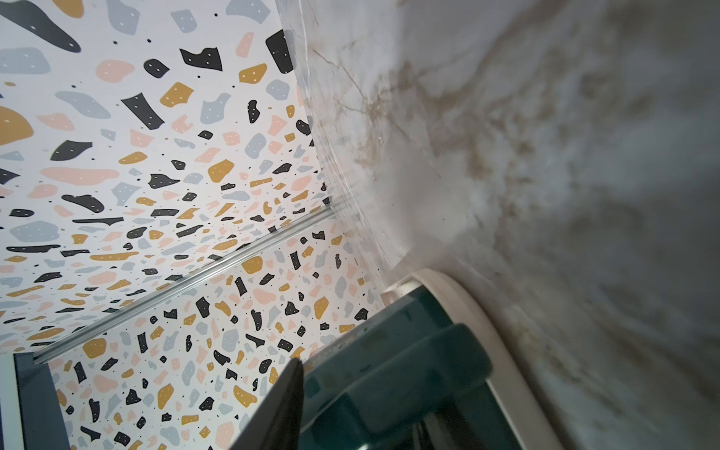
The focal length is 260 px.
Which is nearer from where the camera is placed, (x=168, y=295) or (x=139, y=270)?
(x=139, y=270)

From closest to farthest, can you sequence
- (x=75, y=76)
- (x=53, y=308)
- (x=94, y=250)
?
(x=75, y=76) → (x=94, y=250) → (x=53, y=308)

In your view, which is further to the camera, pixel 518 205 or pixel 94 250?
pixel 94 250

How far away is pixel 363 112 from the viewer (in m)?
0.144

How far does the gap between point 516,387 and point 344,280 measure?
0.739 meters

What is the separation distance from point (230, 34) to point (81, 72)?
0.155 meters

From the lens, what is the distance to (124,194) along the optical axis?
42.3cm

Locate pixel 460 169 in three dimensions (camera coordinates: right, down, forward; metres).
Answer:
(0.031, -0.016, 0.081)

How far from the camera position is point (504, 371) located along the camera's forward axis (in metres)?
0.090

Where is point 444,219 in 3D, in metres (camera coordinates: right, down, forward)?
(0.034, -0.002, 0.106)

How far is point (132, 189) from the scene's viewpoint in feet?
1.379

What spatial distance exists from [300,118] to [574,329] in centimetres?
47.6

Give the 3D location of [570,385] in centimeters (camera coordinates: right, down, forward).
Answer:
(6.0, 4.3, 7.5)

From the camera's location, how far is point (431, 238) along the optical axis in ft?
0.415

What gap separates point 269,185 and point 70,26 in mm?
380

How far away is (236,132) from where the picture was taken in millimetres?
423

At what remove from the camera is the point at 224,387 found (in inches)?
29.40

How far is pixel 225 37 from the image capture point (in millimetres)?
298

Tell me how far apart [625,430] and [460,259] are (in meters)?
0.059

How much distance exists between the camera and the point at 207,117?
1.226 ft

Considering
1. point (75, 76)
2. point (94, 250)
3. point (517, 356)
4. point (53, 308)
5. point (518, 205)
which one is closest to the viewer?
point (518, 205)

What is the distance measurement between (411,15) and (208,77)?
13.91 inches

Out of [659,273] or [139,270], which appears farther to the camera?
[139,270]
